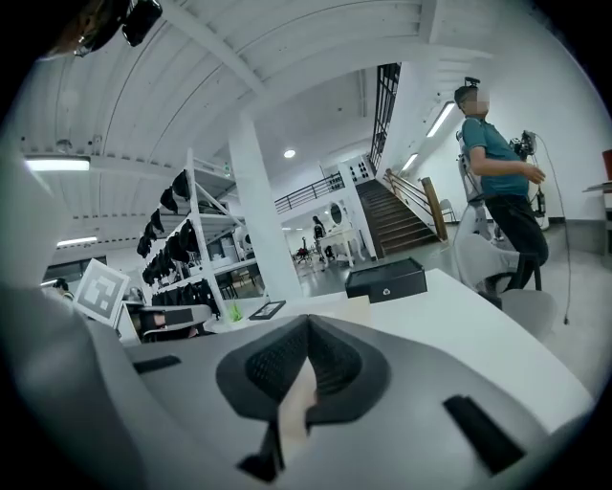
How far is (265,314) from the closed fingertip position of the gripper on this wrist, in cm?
56.6

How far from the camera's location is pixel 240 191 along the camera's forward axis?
126.0 cm

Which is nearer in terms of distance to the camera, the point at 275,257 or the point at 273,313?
the point at 273,313

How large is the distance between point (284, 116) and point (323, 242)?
5.106 m

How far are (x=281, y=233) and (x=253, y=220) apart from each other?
0.297m

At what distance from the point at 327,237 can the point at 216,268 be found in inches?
107.57

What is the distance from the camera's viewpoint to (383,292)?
15.66 inches

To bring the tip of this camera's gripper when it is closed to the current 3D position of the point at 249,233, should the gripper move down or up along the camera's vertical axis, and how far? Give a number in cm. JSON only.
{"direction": "up", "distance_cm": 16.6}

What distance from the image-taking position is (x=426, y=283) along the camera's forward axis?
1.286ft

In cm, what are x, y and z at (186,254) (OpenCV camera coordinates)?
(-99.4, 7.1, 95.8)

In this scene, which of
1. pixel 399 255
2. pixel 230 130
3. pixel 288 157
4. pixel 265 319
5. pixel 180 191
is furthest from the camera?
pixel 288 157

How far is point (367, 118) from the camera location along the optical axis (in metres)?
5.110

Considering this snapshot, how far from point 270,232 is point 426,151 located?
4952 mm

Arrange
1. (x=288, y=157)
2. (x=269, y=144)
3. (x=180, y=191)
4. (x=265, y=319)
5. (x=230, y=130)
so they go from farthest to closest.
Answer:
(x=288, y=157), (x=269, y=144), (x=230, y=130), (x=180, y=191), (x=265, y=319)

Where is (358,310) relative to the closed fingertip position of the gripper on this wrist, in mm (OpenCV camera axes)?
(126, 107, 220)

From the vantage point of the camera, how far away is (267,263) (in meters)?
1.257

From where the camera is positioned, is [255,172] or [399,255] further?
[399,255]

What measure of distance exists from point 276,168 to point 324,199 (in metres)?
3.130

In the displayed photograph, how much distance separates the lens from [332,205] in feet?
12.128

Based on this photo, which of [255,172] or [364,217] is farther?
[364,217]

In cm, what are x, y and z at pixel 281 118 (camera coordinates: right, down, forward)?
(-108.0, -489.6, 442.6)

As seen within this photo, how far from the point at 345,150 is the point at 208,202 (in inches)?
297.36

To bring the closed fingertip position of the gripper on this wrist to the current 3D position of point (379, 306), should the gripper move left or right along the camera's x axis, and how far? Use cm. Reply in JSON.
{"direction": "right", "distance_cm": 21.6}

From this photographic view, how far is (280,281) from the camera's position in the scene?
1278 mm

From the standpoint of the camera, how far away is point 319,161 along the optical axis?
7.103 meters

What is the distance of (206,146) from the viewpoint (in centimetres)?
162.7

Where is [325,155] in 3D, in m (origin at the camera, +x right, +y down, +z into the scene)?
(0.848, -4.792, 6.927)
